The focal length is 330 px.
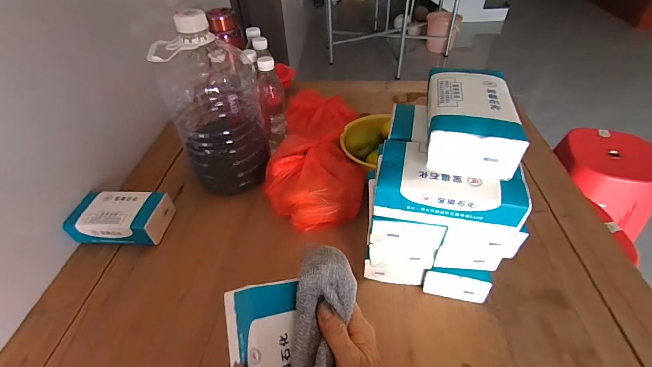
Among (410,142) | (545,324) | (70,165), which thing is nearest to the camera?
(410,142)

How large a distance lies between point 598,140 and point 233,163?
1249 millimetres

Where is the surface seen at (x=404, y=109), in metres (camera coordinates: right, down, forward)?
(0.111, -0.106, 0.462)

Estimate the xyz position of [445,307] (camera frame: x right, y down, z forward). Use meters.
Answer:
(0.179, 0.185, 0.485)

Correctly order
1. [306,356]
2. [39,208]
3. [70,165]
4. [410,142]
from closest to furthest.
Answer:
[306,356], [410,142], [39,208], [70,165]

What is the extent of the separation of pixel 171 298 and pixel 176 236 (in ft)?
0.412

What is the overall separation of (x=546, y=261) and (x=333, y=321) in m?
0.419

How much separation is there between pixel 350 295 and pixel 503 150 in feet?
0.686

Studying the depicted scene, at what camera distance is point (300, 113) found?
2.559 ft

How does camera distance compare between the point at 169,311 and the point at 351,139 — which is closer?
the point at 169,311

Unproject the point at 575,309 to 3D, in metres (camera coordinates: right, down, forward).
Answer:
(0.364, 0.184, 0.475)

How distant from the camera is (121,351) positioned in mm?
474

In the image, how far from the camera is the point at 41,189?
588mm

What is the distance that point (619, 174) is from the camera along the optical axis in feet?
3.551

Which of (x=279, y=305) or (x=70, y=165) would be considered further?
(x=70, y=165)

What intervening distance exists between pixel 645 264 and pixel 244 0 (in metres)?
2.669

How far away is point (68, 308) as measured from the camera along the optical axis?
0.521 meters

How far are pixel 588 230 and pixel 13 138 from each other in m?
1.004

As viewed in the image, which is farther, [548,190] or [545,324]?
[548,190]

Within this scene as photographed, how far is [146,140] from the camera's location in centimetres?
81.8

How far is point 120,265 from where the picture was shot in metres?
0.575

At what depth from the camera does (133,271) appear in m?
0.572

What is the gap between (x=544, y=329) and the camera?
0.462m
